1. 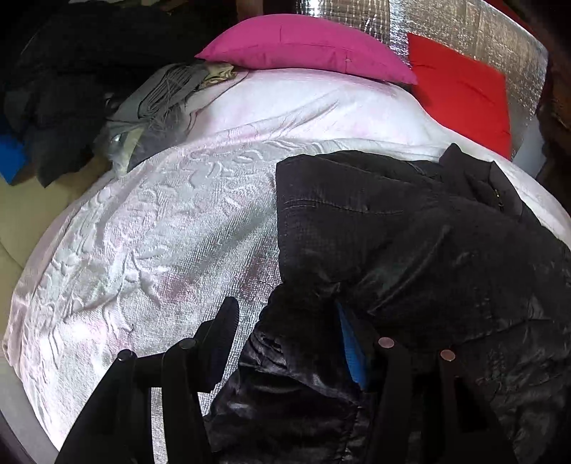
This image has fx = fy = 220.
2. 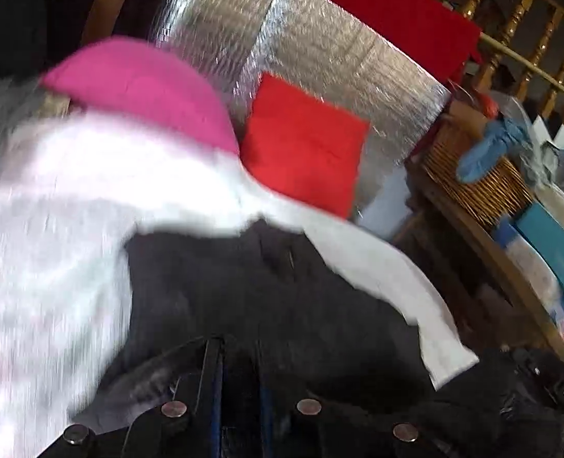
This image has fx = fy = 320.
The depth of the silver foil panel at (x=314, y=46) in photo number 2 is 92.5 cm.
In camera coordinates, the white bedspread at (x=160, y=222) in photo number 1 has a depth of 21.8 cm.
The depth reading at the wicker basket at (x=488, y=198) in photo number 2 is 76.8 cm.
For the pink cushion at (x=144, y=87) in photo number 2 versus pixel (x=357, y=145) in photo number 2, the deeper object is pixel (x=357, y=145) in photo number 2.
